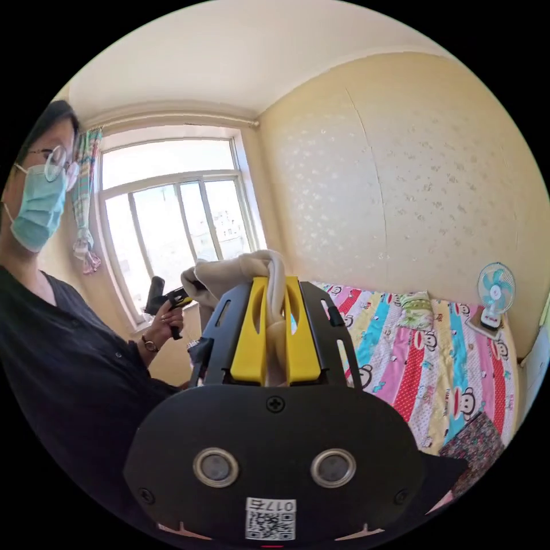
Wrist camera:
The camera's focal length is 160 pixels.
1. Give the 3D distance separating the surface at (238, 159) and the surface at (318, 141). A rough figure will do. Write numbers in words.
One hundred six centimetres.
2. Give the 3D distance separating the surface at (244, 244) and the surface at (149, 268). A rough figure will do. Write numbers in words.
One hundred sixteen centimetres.
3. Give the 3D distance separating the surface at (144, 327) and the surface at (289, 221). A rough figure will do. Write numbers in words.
One hundred ninety-six centimetres.
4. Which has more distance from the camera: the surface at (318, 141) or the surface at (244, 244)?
The surface at (244, 244).
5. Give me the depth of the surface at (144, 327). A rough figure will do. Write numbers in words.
One hundred nine centimetres.
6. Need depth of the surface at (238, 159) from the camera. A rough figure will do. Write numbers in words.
One hundred seventy-five centimetres.
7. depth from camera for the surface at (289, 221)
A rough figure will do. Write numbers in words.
One hundred ninety-six centimetres.
